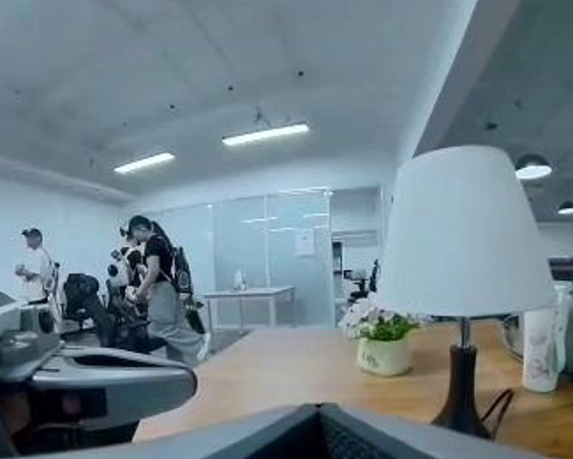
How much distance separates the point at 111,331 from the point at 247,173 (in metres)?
3.52

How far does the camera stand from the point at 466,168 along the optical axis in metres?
0.22

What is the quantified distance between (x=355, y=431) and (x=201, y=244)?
4.76m

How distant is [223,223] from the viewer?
15.053 feet

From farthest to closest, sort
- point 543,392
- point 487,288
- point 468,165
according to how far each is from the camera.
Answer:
point 543,392 > point 468,165 > point 487,288

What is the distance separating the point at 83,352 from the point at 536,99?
4.38 meters

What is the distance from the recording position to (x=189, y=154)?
5.10m

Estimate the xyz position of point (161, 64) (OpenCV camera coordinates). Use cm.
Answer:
(-160.2, -210.9, 310.1)

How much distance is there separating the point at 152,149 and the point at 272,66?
297.4 centimetres

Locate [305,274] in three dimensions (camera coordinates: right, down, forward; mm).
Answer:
(297, 700, 4115)

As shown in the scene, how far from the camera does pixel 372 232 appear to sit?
4471 millimetres

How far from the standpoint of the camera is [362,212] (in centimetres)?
452.2

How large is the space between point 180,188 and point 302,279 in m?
3.00

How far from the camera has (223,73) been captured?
337.0cm

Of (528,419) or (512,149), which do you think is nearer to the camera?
(528,419)

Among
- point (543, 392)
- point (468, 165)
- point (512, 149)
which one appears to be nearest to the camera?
point (468, 165)

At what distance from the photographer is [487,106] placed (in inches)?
113.46

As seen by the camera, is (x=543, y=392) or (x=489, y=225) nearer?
(x=489, y=225)

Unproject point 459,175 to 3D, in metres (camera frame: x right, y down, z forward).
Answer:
(0.161, -0.056, 0.223)

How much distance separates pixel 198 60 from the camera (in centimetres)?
312.5

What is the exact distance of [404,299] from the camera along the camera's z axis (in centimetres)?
23.0

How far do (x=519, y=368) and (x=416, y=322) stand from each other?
258mm

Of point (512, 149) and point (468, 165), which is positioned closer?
point (468, 165)
